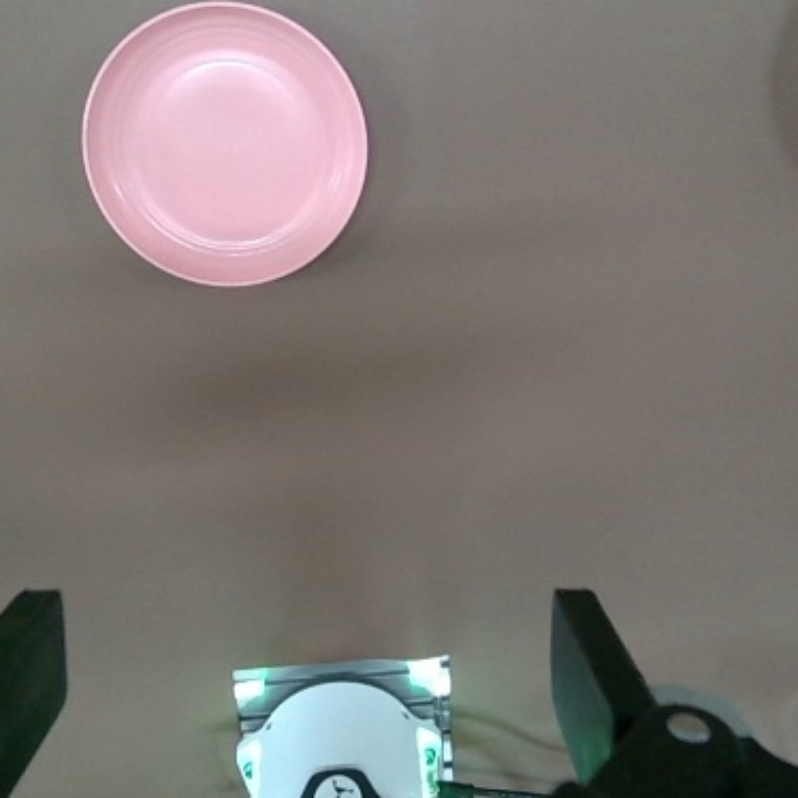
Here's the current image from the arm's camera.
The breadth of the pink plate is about 7.7 inches.
